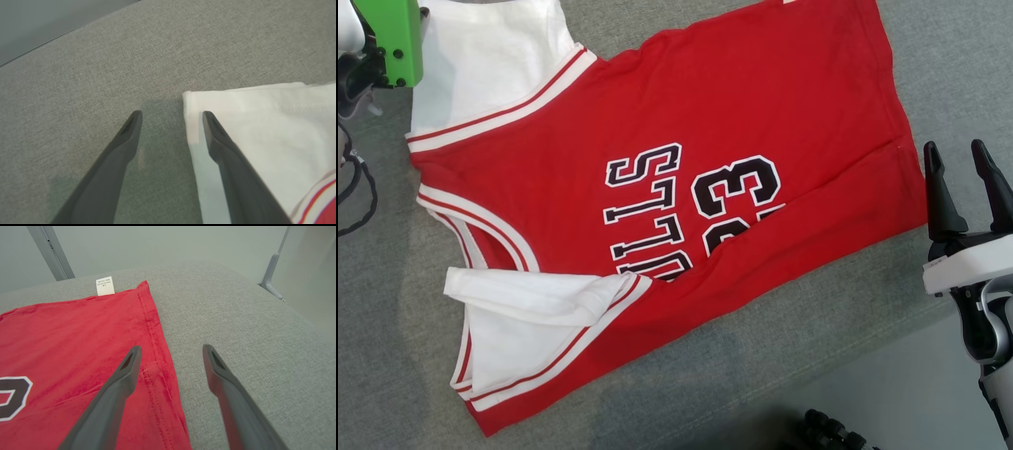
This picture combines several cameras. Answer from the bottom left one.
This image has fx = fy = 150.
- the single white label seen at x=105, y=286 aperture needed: 3 cm
